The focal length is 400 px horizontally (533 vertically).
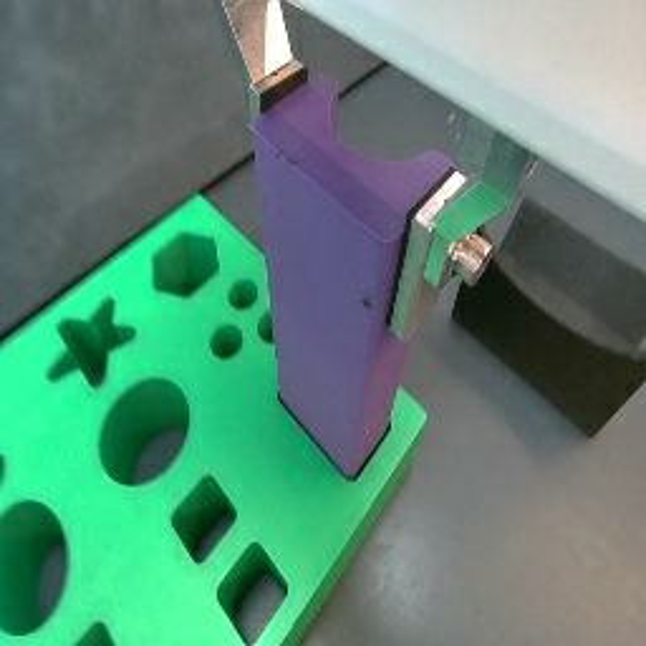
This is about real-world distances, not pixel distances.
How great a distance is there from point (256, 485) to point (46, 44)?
33.0 cm

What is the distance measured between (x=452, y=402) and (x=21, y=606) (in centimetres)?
28.5

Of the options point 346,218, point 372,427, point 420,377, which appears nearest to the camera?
point 346,218

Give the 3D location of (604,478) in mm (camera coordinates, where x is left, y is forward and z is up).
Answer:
(-193, 262, -77)

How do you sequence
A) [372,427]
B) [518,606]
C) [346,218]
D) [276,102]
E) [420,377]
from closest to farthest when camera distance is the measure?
[346,218] → [276,102] → [372,427] → [518,606] → [420,377]

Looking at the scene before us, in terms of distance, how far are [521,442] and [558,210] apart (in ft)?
0.676

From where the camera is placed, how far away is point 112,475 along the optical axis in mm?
231

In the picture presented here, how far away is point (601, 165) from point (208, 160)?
39.4 cm

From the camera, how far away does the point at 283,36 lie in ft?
0.442

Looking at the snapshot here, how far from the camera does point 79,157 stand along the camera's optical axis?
13.48 inches

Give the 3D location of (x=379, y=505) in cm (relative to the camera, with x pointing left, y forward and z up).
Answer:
(-3.8, 23.3, -8.0)

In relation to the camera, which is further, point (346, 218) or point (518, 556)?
point (518, 556)

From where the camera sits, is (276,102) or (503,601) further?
(503,601)

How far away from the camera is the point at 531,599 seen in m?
0.229

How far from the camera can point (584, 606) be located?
227 millimetres

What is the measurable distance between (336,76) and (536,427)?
1.218 feet

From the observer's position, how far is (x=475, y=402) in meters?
0.291

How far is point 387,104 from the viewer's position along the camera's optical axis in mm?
480

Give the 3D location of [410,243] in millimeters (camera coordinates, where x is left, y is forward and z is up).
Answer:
(-27, 113, 18)

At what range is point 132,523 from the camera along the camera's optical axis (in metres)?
0.205

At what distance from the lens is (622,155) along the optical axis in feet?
0.193

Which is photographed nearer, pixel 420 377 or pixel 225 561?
pixel 225 561
